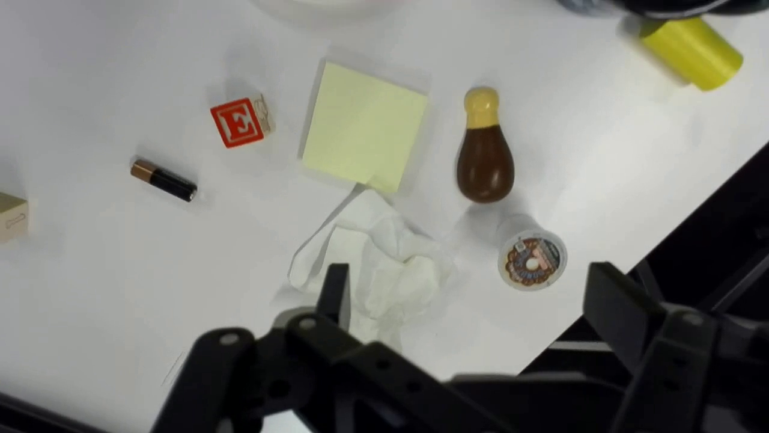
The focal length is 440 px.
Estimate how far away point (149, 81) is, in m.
0.328
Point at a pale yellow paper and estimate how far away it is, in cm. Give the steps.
Position in the image: (367, 113)
Edge pixels: (313, 112), (412, 145)
Span in pixels = sqrt((412 - 313)^2 + (145 - 112)^2) = 104 px
True span: about 7.8 cm
Distance = focal length * true span / span in pixels = 440 * 7.8 / 104 = 33.0 cm
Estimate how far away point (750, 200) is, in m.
0.725
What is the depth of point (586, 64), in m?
0.313
